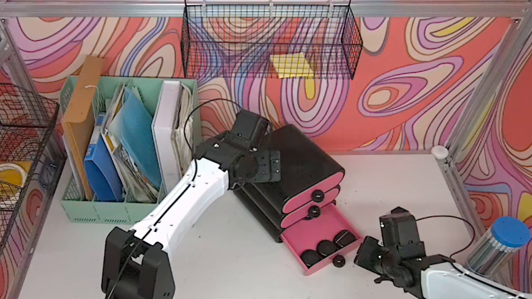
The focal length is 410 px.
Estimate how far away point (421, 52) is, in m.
1.032
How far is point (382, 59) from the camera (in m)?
1.031
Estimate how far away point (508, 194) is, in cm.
101.1
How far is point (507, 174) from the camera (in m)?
1.020
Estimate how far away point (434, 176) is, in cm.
119.3
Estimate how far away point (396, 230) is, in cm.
74.0
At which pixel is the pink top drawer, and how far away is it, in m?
(317, 194), 0.929 m
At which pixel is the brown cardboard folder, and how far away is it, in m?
(79, 127), 0.823 m
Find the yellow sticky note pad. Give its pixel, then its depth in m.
(293, 65), 0.930 m
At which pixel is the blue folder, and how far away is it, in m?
(104, 177), 0.949 m
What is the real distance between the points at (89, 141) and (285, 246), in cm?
52.4
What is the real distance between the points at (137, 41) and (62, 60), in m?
0.198
